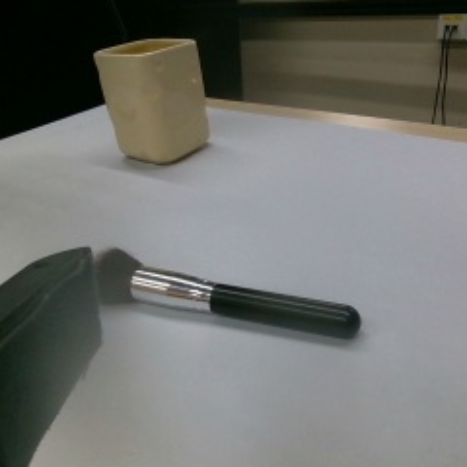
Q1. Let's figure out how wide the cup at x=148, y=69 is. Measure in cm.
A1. About 9.5 centimetres, judging by the image.

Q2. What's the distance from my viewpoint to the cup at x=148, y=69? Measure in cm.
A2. It's about 38.1 centimetres away.

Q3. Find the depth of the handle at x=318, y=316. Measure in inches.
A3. It's about 8.5 inches away.

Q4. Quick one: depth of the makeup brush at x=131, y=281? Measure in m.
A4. Its depth is about 0.248 metres.

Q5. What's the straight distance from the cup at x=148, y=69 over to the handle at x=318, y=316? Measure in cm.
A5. Just about 28.5 centimetres.

